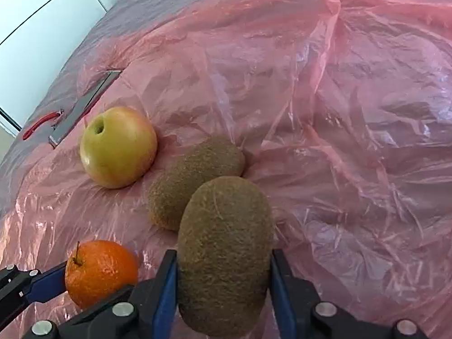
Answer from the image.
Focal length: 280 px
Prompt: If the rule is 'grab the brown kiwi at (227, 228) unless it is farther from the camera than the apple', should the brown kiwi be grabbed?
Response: Yes

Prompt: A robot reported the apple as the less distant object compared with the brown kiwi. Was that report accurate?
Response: No

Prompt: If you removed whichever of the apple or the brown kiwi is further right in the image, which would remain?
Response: The apple

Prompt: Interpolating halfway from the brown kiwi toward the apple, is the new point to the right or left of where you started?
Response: Left

